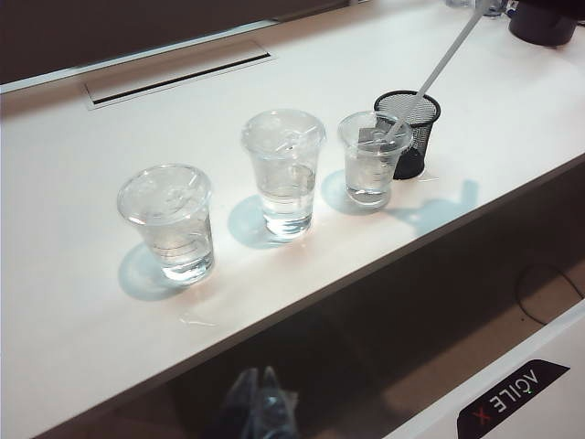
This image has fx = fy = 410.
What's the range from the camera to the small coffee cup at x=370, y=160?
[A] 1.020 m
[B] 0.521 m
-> B
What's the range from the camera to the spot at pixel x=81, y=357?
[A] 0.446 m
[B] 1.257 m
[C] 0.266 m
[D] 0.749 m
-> A
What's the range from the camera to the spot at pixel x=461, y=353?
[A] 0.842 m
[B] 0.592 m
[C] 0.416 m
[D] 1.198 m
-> D
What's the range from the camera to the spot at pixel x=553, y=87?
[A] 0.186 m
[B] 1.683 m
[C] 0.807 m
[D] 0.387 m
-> C
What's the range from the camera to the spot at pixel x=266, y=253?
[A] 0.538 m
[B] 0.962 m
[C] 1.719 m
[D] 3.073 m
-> A
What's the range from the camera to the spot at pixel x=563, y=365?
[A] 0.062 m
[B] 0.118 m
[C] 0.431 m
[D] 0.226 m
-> C
